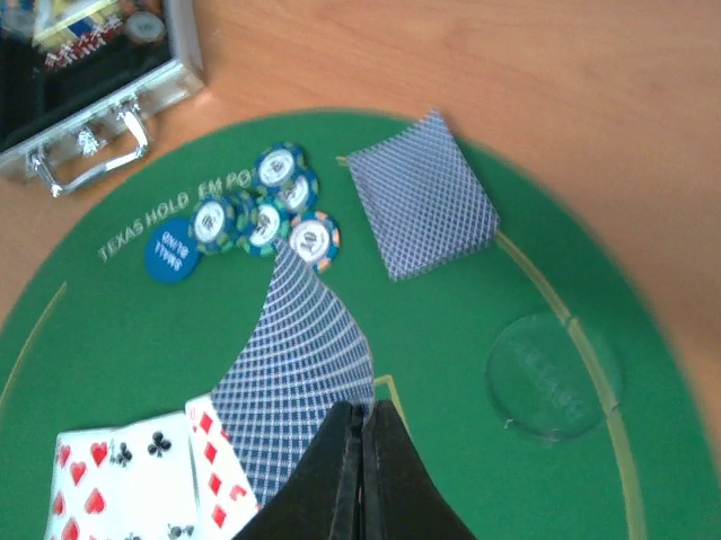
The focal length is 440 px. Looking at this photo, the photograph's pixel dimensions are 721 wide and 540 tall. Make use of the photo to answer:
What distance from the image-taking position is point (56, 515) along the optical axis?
286 mm

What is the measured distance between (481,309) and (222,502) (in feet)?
0.607

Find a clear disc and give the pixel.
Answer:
[552,372]

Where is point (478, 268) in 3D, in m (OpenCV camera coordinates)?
(0.067, -0.001, 0.248)

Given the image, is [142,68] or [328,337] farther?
[142,68]

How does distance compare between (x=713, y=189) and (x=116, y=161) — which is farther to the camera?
(x=116, y=161)

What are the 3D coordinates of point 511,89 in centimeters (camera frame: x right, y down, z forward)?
(9.5, -11.3, 27.4)

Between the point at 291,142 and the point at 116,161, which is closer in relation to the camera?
the point at 291,142

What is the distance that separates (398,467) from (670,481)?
0.652 feet

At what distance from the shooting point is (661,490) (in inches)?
7.74

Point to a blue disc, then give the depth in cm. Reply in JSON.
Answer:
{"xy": [172, 250], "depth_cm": 31.4}

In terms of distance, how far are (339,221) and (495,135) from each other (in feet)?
0.362

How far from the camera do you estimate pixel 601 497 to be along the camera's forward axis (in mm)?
202

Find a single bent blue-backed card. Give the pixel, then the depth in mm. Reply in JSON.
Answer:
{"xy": [298, 361], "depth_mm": 119}

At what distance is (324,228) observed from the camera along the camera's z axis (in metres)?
0.282

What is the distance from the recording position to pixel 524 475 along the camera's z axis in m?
0.214

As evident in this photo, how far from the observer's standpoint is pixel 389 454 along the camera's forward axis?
6.8cm

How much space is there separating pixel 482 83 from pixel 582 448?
0.718 ft

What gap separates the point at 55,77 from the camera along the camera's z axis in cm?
40.4

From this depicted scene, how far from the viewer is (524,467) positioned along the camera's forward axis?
215 millimetres
